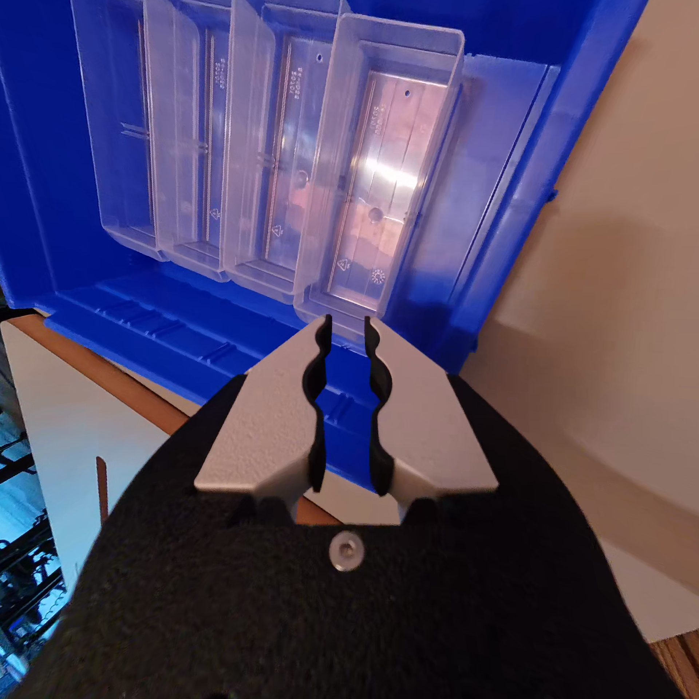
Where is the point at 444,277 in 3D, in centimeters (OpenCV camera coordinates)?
(6.2, -4.7, 19.1)

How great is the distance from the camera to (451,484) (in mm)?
65

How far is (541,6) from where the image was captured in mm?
111

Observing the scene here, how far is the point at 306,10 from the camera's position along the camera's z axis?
146mm

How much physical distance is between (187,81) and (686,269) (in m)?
0.308

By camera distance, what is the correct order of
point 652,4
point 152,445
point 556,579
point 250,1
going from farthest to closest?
point 152,445, point 250,1, point 652,4, point 556,579

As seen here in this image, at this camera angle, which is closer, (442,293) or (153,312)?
(442,293)

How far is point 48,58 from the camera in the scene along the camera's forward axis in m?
0.171

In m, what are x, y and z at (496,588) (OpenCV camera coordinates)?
(0.023, 0.037, 0.046)

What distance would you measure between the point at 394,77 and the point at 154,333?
21.4 centimetres

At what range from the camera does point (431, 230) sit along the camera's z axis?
18.3 cm

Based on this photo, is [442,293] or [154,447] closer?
[442,293]

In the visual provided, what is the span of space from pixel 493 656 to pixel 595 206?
0.196 metres

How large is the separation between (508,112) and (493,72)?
1.9 cm

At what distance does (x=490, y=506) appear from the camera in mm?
61

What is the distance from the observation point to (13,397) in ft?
7.693

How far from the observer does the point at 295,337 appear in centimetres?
11.5

